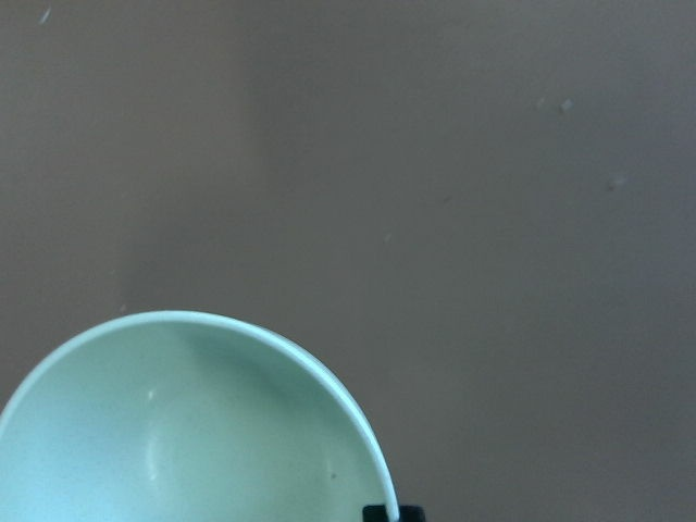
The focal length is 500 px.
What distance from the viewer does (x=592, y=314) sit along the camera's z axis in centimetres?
22.2

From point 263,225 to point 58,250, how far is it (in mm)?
136

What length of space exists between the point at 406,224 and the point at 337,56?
0.302ft

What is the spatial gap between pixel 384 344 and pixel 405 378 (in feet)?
0.064

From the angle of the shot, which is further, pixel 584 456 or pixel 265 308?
pixel 265 308

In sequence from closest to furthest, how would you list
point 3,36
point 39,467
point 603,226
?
point 39,467 → point 603,226 → point 3,36

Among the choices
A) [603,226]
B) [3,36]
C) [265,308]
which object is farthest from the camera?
[3,36]

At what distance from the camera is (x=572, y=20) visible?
8.77 inches

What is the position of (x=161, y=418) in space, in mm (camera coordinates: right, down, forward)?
(-71, 60, 191)

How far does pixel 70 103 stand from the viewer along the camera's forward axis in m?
0.298

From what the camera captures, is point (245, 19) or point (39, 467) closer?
point (39, 467)

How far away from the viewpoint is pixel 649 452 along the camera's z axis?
0.216 metres

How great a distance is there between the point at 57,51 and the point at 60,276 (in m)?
0.135

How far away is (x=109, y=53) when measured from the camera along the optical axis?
0.952 ft

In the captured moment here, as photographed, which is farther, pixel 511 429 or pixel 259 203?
pixel 259 203

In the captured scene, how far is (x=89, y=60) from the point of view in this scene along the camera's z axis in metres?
0.294

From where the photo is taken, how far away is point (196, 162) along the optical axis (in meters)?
0.275

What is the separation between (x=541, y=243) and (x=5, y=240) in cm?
31.4

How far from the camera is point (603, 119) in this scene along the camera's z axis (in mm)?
220

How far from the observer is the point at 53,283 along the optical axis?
0.996ft

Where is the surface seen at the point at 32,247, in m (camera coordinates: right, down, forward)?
(-0.195, -0.007, 0.308)

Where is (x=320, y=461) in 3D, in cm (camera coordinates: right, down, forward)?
(-1.1, 7.9, 19.6)

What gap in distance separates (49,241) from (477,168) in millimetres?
253
